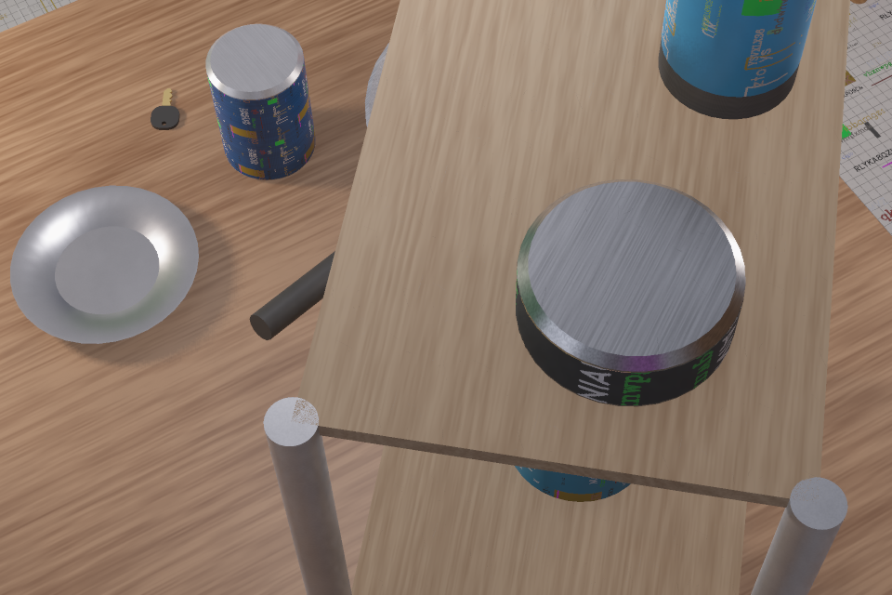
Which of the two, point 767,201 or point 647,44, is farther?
point 647,44

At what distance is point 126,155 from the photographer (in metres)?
1.280

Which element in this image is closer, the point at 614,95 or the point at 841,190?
the point at 614,95

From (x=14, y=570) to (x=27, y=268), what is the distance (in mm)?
242

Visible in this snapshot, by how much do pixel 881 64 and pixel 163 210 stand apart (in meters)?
1.252

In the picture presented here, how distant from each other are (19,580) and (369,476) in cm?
25.1

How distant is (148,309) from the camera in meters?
1.190

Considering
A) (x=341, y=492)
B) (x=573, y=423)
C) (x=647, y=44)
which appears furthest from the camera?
(x=341, y=492)

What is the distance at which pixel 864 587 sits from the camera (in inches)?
42.36

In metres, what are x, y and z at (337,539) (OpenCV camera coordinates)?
(-0.047, 0.104, 0.680)

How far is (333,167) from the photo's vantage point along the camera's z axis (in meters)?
1.270

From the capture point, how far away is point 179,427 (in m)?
1.150

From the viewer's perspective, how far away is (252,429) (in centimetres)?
114.7

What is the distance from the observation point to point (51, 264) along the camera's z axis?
1.219 metres

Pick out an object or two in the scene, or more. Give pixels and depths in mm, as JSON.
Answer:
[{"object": "can", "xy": [261, 100], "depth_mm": 1175}]

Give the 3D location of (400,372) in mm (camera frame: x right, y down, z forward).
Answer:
(-17, 29, 604)

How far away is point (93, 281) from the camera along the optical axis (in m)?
1.212

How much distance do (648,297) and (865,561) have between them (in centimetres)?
57.9
